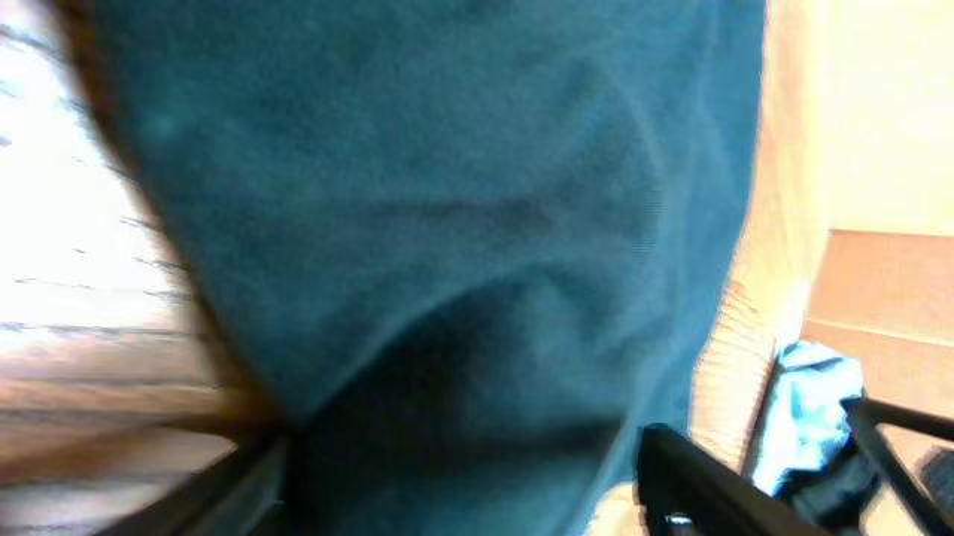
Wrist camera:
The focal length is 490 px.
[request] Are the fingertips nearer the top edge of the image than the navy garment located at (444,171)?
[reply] No.
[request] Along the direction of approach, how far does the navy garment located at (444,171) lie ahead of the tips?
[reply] The navy garment located at (444,171) is 1.8 centimeters ahead.
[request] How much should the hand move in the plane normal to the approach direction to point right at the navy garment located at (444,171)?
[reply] The alignment correction needed for the navy garment located at (444,171) in the gripper frame is 0.5 centimeters to the left and 4.9 centimeters up.
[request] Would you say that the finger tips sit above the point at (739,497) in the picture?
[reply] Yes.
